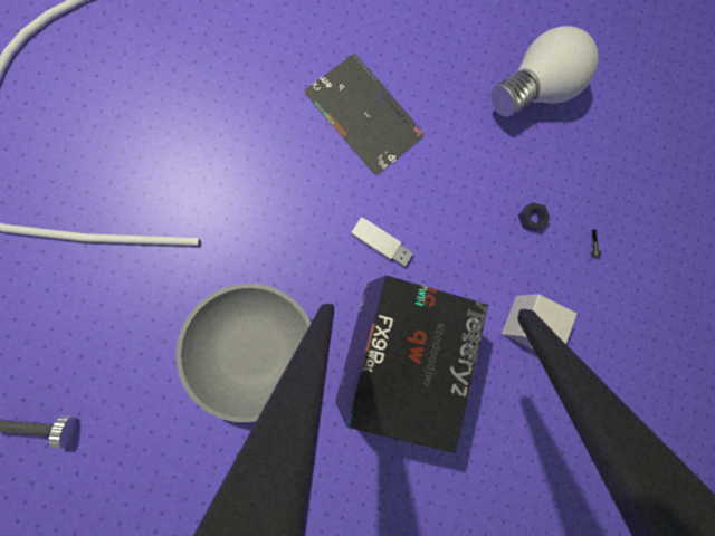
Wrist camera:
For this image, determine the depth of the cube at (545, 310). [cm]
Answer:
29.6 cm
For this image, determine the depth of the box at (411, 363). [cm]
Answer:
24.0 cm
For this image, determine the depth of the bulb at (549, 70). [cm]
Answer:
30.5 cm
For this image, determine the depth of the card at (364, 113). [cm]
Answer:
32.6 cm
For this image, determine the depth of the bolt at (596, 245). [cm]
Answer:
33.8 cm
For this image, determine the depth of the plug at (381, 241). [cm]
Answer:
31.0 cm
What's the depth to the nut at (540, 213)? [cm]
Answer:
33.4 cm
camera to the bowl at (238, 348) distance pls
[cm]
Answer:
29.0 cm
